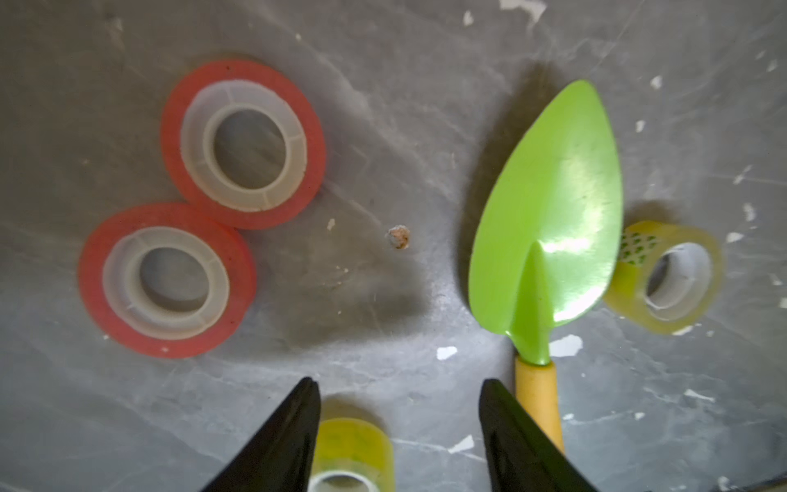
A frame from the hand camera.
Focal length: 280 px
Imagine looking back at the camera from the far side of the scene. Would the yellowish tape roll seen at <670, 263> be on your right or left compared to the red tape roll seen at <168, 221>? -> left
Which way, left or right, should the yellowish tape roll seen at <670, 263> be pushed, as seen from the camera, to bring it to the middle of the picture? -> left
Which way could the red tape roll seen at <168, 221> slide in the image and risk hitting the green plastic trowel blade seen at <547, 236>, right or left? -> right
Is the horizontal gap from the green plastic trowel blade seen at <547, 236> to the right edge bigger than half the image width? -> no
Imagine walking toward the camera from a point far beyond both objects along its line of sight. Which would you reach second, the red tape roll seen at <168, 221> or the yellowish tape roll seen at <670, 263>? -> the red tape roll
